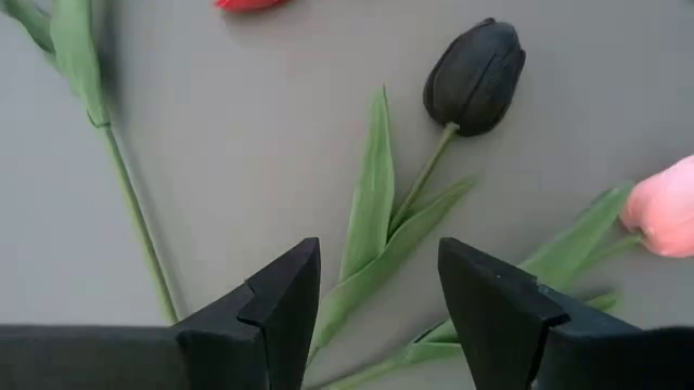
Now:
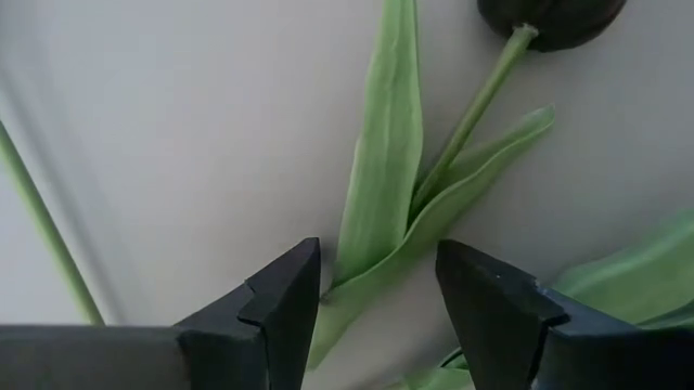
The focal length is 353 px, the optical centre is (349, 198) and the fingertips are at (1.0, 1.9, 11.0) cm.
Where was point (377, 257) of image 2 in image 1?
[367, 260]
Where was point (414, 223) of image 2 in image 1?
[391, 239]
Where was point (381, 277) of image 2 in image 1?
[371, 277]
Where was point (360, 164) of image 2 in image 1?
[357, 200]
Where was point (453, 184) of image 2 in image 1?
[415, 215]
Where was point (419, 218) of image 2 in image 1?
[394, 235]
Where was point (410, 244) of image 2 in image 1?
[389, 253]
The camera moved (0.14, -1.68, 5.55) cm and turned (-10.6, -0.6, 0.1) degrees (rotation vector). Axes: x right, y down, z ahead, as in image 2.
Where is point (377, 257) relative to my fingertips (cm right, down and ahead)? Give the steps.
In image 1: (367, 260)
Lens distortion: small
Corrected for the turn = (367, 260) rotated by (10.6, 0.6, -0.1) degrees = (370, 194)
Shift in y = 194 - 257 = -63 px
Pixels from centre = 194 - 198 = -4 px
Depth = (focal length * move down - pixels from centre * move ahead) / shift = (353 * (-1.68) - (-4) * 5.55) / (-63) = (-593.04 - (-22.2)) / (-63) = -570.84 / (-63) = 9.1 cm
Right of the camera = (x - centre x) * depth / focal length = (377 - 349) * 9.1 / 353 = 0.7 cm
Down from the camera = (y - centre y) * depth / focal length = (257 - 198) * 9.1 / 353 = 1.5 cm
Offset = (right, down, depth) - fingertips = (0.7, 1.5, 9.1) - (1.0, 1.9, 11.0) = (-0.3, -0.4, -1.9) cm
Is that point where the fingertips would close? maybe
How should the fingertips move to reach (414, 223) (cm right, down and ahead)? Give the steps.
In image 1: (391, 239)
Lens distortion: small
Corrected for the turn = (391, 239) rotated by (10.6, 0.6, -0.1) degrees = (395, 173)
Shift in y = 173 - 223 = -50 px
Pixels from centre = 173 - 198 = -25 px
Depth = (focal length * move down - pixels from centre * move ahead) / shift = (353 * (-1.68) - (-25) * 5.55) / (-50) = (-593.04 - (-138.75)) / (-50) = -454.29 / (-50) = 9.1 cm
Right of the camera = (x - centre x) * depth / focal length = (414 - 349) * 9.1 / 353 = 1.7 cm
Down from the camera = (y - centre y) * depth / focal length = (223 - 198) * 9.1 / 353 = 0.6 cm
Offset = (right, down, depth) - fingertips = (1.7, 0.6, 9.1) - (1.0, 1.9, 11.0) = (0.7, -1.3, -1.9) cm
Is that point where the fingertips would close? no
